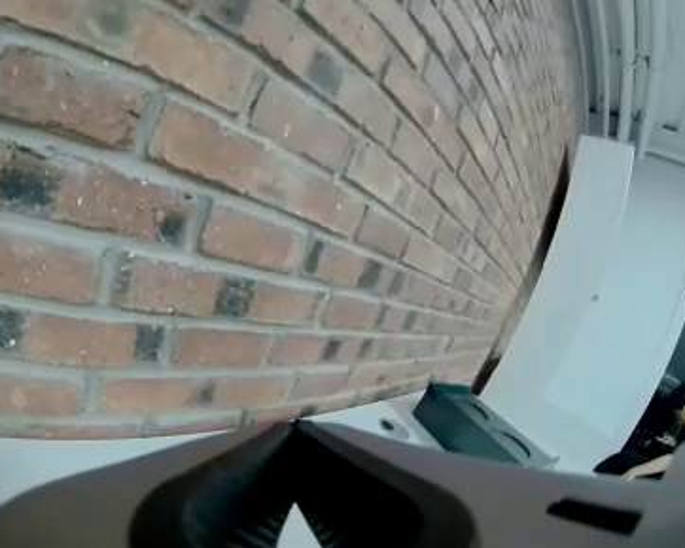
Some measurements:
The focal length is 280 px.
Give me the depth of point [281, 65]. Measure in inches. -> 8.4 inches.
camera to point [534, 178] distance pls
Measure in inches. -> 34.8 inches.
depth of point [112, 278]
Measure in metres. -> 0.176 metres.
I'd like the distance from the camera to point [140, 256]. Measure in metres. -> 0.187 metres.
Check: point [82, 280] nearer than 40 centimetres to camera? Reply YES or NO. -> YES.
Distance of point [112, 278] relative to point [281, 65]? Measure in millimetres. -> 228 millimetres.
